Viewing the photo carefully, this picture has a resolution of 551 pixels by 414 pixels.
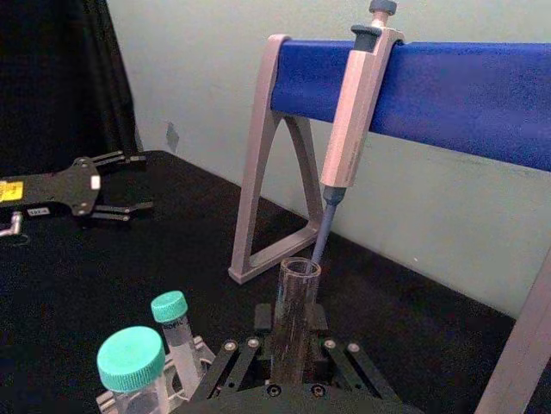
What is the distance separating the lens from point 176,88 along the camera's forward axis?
2.421 ft

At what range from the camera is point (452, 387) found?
292mm

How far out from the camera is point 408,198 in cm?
41.0

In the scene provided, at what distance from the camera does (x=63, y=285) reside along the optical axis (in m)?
0.426

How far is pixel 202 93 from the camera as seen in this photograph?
0.669 meters

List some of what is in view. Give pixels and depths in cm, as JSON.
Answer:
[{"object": "tube", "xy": [294, 315], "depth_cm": 13.8}]

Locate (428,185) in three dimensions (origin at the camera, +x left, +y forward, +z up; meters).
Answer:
(-0.177, 0.386, 0.025)

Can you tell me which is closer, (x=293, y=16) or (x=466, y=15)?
(x=466, y=15)

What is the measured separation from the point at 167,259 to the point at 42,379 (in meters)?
0.194

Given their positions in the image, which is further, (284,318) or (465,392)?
(465,392)

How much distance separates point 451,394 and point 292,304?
0.786ft

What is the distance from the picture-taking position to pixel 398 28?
1.166 ft

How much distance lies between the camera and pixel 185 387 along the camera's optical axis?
0.756ft

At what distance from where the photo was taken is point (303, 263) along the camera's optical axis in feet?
0.471

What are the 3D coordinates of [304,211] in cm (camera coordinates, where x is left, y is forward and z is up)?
(-5.1, 56.6, -0.7)

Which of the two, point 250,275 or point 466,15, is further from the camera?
point 250,275

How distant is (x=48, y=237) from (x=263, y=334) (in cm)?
51.8

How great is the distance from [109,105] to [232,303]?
77.1 cm
